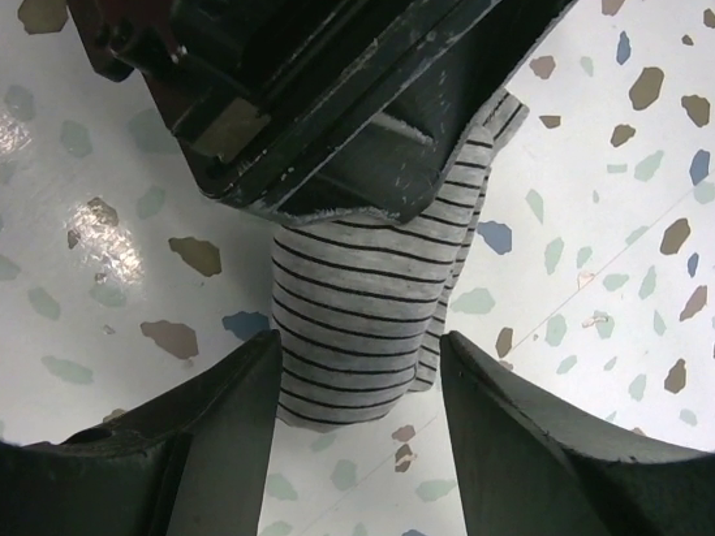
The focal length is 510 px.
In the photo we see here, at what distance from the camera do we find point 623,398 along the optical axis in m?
0.251

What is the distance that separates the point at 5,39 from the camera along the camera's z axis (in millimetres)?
143

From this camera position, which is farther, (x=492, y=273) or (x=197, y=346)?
(x=492, y=273)

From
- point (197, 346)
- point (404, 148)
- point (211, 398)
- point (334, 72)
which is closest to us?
point (334, 72)

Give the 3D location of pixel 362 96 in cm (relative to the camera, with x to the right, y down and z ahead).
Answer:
(0.1, -2.2, 6.7)

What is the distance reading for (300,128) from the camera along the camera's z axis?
0.067 metres

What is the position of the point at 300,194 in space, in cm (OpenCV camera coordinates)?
(-1.0, -1.3, 9.1)

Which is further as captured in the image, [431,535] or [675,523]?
[431,535]

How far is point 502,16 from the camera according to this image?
3.46 inches

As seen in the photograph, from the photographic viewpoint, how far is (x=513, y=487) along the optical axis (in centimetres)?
7.6

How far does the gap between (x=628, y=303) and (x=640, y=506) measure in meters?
0.214

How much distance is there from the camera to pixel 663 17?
0.203 meters

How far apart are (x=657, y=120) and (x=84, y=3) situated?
219 mm

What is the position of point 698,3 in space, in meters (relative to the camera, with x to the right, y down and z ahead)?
(0.138, -0.108, 0.207)

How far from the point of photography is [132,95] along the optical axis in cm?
15.5

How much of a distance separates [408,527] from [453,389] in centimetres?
13.7

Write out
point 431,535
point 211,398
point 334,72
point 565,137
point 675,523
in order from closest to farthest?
point 675,523 → point 334,72 → point 211,398 → point 565,137 → point 431,535

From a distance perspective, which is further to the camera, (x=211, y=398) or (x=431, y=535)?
(x=431, y=535)

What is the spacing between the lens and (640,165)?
21.8cm

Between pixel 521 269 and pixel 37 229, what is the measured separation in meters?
0.176

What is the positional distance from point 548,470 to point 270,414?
84 millimetres

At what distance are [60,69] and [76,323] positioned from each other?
0.254ft

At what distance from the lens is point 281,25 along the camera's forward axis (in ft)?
0.220
